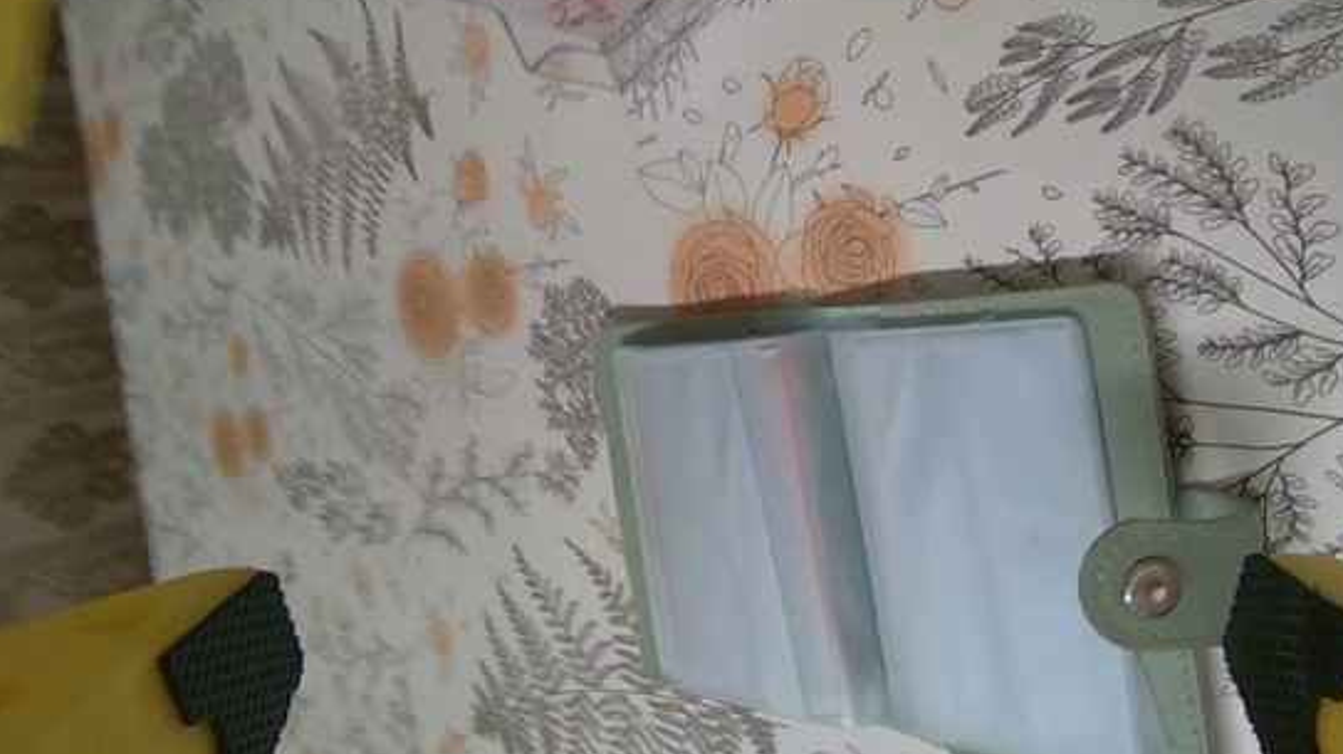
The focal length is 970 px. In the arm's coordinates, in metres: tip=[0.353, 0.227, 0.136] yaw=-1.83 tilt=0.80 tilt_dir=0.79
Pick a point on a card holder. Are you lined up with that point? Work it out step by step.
Card holder: at (916, 512)
Where the gripper would land, going straight down: (1170, 386)
Error right in the image ≈ -0.052 m
Error up in the image ≈ -0.033 m
Image right, in the arm's axes = (cos(yaw), sin(yaw)) = (cos(-1.83), sin(-1.83)) = (-0.256, -0.967)
Image up, in the arm's axes = (-sin(yaw), cos(yaw)) = (0.967, -0.256)
Move = error right × image right + error up × image up = -0.052 × (-0.256, -0.967) + (-0.033) × (0.967, -0.256) = (-0.019, 0.059) m
New position = tip + move = (0.353, 0.227) + (-0.019, 0.059) = (0.334, 0.286) m
Length of the move = √((-0.019)² + 0.059²) = 0.062 m
Lined up (within 0.02 m)? 0.062 ≥ 0.02, so no
